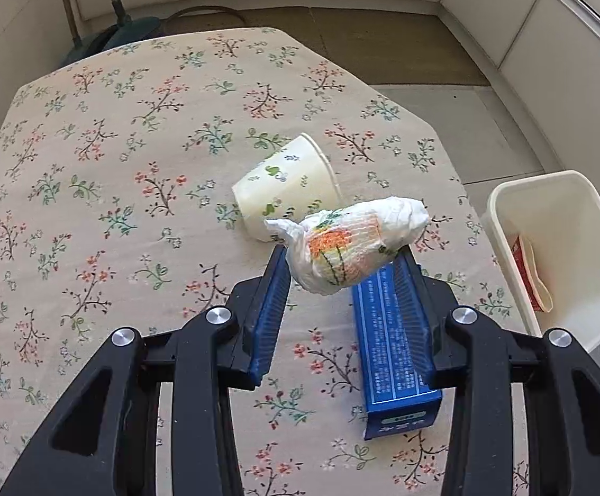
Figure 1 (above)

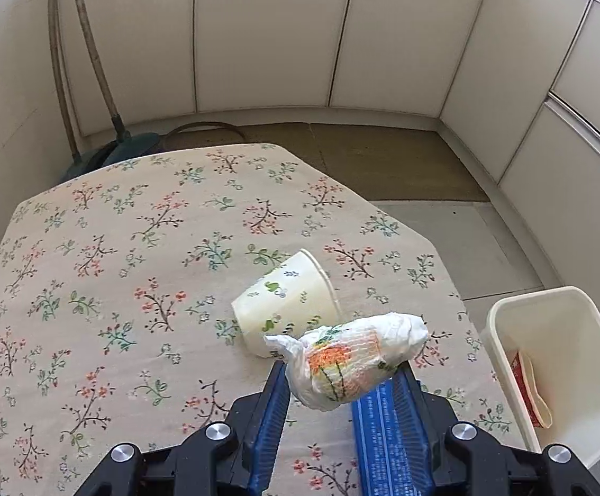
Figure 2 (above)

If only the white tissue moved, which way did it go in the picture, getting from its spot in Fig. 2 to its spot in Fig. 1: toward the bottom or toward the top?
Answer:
toward the top
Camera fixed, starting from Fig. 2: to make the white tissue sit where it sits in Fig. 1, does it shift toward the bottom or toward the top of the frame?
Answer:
toward the top
